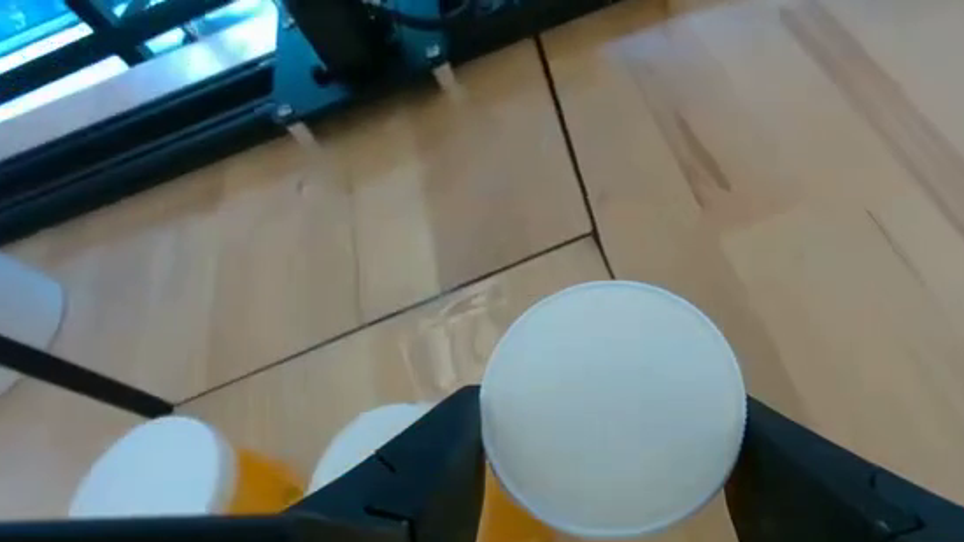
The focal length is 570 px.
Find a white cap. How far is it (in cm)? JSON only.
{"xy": [612, 385], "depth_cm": 9.9}
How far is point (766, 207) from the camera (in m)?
0.278
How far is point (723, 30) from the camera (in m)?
0.348
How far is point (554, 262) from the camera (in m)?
0.292
